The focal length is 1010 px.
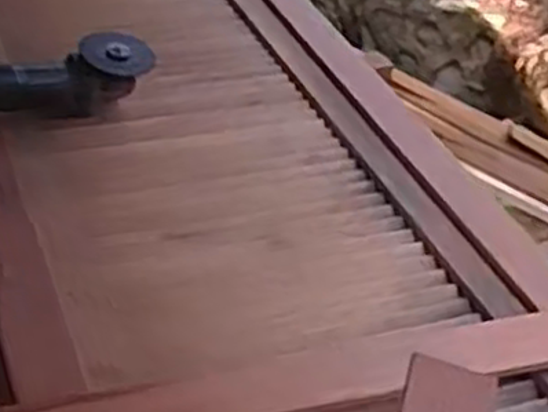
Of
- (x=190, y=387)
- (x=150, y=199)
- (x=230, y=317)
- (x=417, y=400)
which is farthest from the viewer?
(x=150, y=199)

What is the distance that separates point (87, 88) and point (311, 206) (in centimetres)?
31.9

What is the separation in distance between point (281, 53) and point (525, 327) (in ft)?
2.17

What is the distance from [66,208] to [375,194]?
36.7 centimetres

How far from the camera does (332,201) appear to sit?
3.984 ft

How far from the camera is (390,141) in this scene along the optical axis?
51.92 inches

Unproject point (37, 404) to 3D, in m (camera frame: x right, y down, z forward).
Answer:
(-0.202, 0.169, 0.866)

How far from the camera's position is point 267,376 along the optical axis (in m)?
0.93

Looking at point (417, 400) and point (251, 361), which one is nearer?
point (417, 400)

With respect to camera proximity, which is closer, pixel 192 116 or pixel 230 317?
pixel 230 317

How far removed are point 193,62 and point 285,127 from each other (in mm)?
202

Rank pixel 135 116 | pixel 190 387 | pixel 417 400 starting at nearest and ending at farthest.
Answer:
pixel 417 400 < pixel 190 387 < pixel 135 116

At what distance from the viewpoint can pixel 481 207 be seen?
1240 mm

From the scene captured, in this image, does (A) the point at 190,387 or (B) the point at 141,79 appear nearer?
(A) the point at 190,387

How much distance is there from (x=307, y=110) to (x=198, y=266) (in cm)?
37.0

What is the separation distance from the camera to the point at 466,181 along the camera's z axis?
126.4cm

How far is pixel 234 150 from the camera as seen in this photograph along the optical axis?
1.29 metres

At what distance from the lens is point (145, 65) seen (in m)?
1.33

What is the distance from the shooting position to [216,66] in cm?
145.0

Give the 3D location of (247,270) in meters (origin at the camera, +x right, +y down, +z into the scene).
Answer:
(-0.029, 0.070, 1.092)

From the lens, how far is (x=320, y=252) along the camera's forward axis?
1144mm

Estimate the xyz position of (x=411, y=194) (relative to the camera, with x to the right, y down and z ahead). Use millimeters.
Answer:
(168, -14, 1234)

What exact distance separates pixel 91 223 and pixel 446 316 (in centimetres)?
40.3
